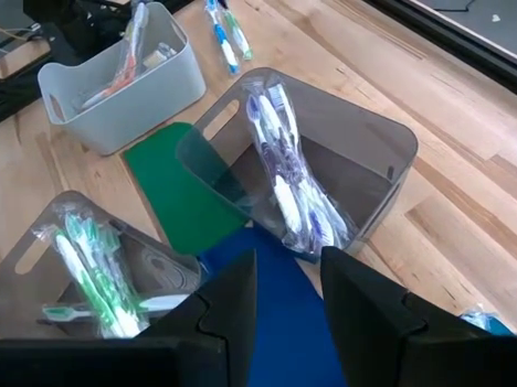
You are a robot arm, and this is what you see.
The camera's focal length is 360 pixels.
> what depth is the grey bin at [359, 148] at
0.370 m
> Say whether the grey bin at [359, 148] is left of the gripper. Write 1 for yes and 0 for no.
0
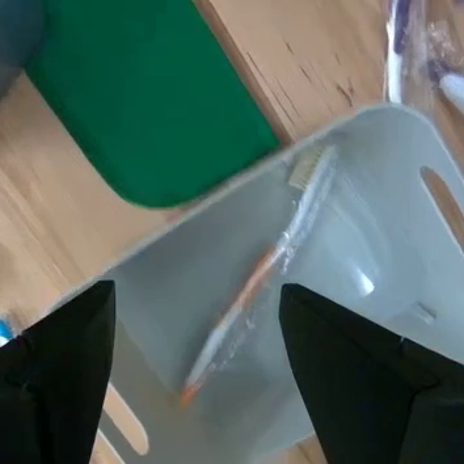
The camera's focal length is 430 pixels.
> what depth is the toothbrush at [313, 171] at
0.242 m
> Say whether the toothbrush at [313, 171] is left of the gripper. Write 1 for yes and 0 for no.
0
